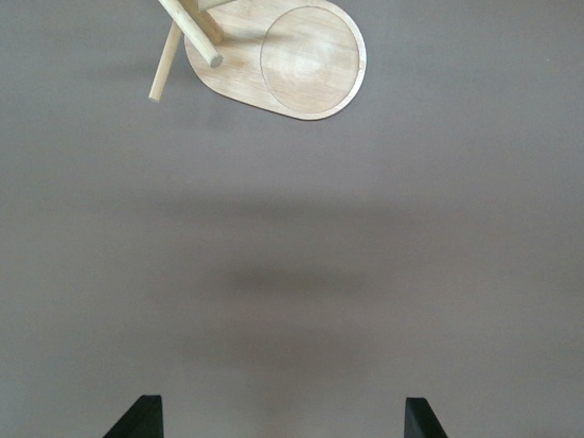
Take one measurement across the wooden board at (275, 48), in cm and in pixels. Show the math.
True size: about 17.2 cm
Endpoints: (223, 34), (363, 73)
Apparent size = sqrt((363 - 223)^2 + (73 - 34)^2) = 145 px
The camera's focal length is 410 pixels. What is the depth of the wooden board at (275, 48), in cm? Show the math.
Distance from the camera = focal length * true size / apparent size = 410 * 17.2 / 145 = 48.6 cm
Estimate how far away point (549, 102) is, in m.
0.519
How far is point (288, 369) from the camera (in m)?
0.627
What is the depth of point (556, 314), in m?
0.609
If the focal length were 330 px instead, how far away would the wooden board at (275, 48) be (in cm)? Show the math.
Distance from the camera = focal length * true size / apparent size = 330 * 17.2 / 145 = 39.1 cm
